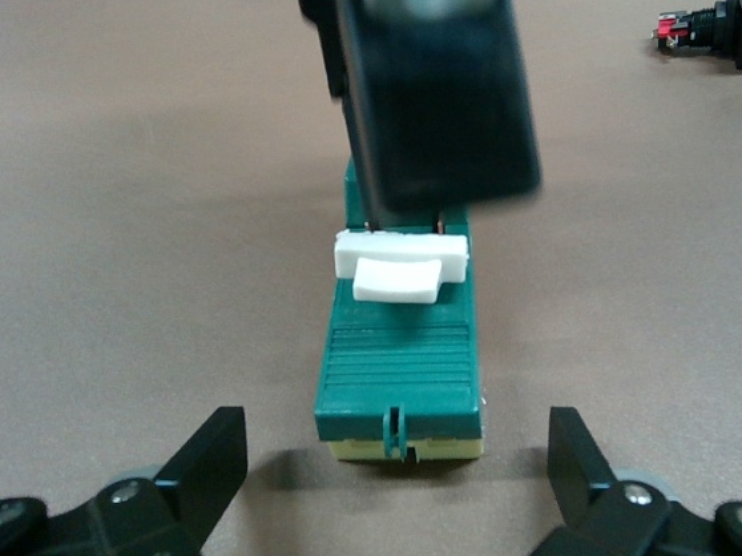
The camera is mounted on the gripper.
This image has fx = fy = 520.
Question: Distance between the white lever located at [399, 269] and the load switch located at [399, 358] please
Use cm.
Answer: about 2.4 cm

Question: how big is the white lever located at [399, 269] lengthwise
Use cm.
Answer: about 3.7 cm

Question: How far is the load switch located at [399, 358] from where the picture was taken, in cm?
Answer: about 13.9 cm

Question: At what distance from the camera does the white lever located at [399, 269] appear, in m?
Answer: about 0.144 m

